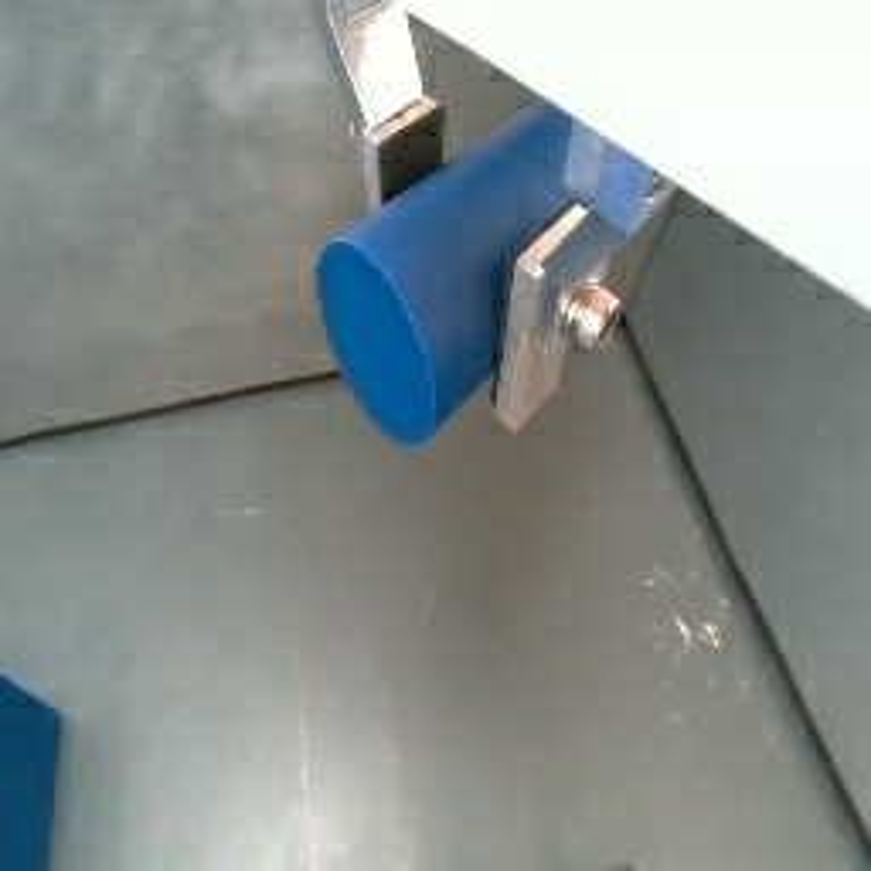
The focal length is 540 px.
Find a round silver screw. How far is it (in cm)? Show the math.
Position in the image: (590, 314)
Edge pixels: (563, 314), (617, 314)
Apparent size = 617 − 563 = 54 px
Physical size ≈ 1.1 cm
Distance from the camera = focal length × physical size ÷ apparent size = 540 × 1.1 ÷ 54 = 11.0 cm
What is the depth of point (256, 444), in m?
0.343
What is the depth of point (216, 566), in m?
0.305
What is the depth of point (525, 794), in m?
0.253
